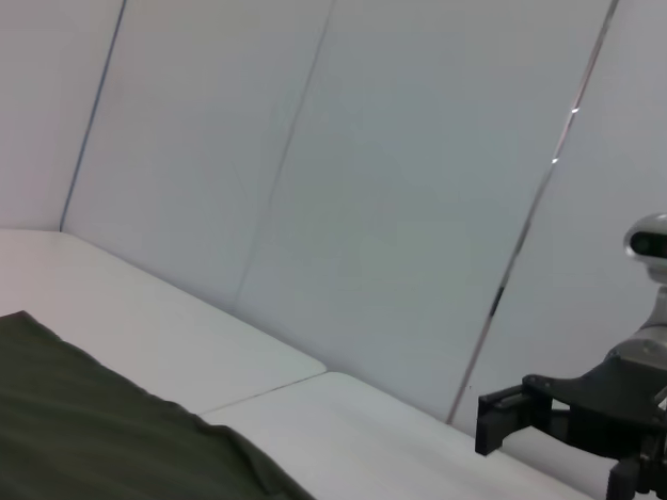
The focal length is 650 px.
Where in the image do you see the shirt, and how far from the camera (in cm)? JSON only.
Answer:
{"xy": [89, 431], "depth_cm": 55.0}

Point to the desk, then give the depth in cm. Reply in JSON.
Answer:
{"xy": [344, 431], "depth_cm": 73.5}

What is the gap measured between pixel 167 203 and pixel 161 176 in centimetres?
4.6

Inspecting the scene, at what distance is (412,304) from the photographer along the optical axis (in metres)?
0.900

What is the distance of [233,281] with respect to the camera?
3.378ft

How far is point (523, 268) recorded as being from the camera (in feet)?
2.750

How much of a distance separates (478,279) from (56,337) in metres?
0.518

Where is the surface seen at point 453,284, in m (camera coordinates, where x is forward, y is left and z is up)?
(0.875, -0.160, -0.046)

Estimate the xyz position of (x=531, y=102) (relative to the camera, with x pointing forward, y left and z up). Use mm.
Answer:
(837, -252, 188)

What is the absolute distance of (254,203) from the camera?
101.0cm

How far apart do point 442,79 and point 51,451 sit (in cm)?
65.5

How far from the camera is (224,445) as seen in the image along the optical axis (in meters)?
0.595

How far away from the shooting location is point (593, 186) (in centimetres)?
80.6

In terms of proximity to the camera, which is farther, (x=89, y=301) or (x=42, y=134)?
(x=42, y=134)

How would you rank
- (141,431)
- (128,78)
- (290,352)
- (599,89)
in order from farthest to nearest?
(128,78)
(290,352)
(599,89)
(141,431)

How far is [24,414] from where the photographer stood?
0.539 metres

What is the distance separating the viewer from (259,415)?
70.1cm

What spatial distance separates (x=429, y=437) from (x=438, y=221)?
0.283 meters
